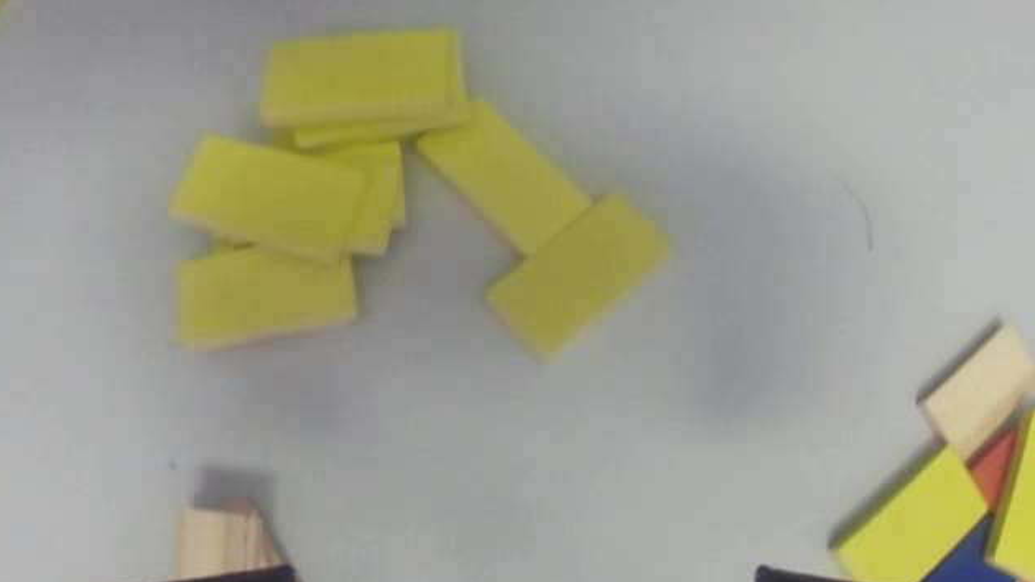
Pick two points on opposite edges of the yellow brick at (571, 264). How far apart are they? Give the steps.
Physical size ≈ 2.1 cm
Edge pixels: (551, 240), (607, 308)
Apparent size = √((607 − 551)² + (308 − 240)²) = 88 px
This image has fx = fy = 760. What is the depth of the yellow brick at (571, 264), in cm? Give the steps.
Depth = focal length × physical size ÷ apparent size = 760 × 2.1 ÷ 88 = 18.1 cm
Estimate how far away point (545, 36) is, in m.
0.19
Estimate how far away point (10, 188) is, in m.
0.17
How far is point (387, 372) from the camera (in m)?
0.17
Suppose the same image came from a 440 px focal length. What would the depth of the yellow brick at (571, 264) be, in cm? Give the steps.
Depth = focal length × physical size ÷ apparent size = 440 × 2.1 ÷ 88 = 10.5 cm
